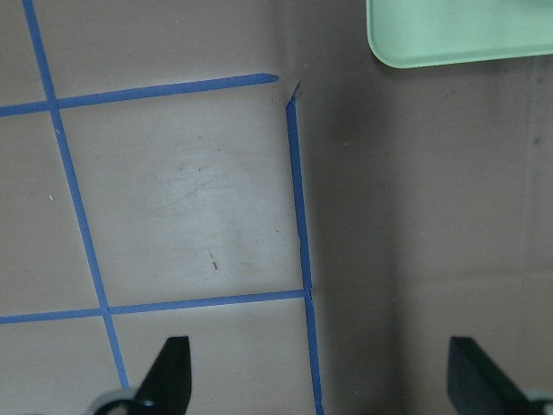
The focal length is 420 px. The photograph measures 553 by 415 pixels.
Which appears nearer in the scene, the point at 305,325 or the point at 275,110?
the point at 275,110

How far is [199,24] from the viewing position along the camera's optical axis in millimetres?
404

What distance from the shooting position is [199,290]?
0.483 meters

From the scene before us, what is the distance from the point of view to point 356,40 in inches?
15.96

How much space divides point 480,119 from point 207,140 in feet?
0.909

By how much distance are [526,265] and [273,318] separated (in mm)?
290

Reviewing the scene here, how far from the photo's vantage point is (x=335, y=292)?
0.480 m

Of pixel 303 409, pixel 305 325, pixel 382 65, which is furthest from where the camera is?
pixel 303 409

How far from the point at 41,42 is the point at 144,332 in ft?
1.087

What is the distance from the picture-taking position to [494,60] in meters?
0.407

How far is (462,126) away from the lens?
42.5 cm

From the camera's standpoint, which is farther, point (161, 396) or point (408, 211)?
point (408, 211)

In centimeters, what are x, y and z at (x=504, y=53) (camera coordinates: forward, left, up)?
(40.3, -21.8, 14.8)

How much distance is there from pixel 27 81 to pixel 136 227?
0.181 meters

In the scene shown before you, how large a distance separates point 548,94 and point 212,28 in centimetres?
33.7

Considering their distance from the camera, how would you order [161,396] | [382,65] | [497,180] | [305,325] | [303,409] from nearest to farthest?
1. [161,396]
2. [382,65]
3. [497,180]
4. [305,325]
5. [303,409]

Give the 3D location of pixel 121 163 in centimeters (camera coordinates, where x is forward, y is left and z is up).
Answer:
(44.3, 16.3, 4.6)

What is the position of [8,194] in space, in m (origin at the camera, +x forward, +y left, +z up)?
(0.455, 0.290, 0.014)

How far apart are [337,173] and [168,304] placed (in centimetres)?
24.5

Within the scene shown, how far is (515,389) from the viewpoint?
113 millimetres

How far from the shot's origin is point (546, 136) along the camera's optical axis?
427 mm

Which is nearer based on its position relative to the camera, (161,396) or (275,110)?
(161,396)

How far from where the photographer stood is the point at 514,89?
0.415m
